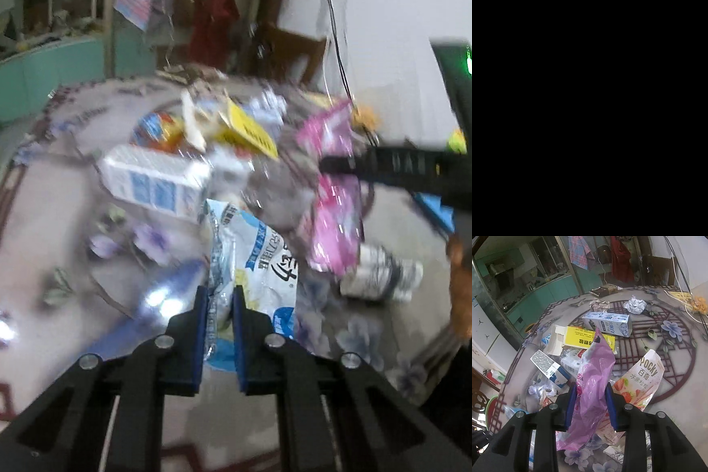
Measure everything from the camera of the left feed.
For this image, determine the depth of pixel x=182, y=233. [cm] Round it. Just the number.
25

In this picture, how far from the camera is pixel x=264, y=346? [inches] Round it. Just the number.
3

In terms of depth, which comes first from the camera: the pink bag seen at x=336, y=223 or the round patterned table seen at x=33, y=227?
pink bag

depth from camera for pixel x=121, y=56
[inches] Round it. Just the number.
34

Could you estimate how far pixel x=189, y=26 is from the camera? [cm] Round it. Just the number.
79

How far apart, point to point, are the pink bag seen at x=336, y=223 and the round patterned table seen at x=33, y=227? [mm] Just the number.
307

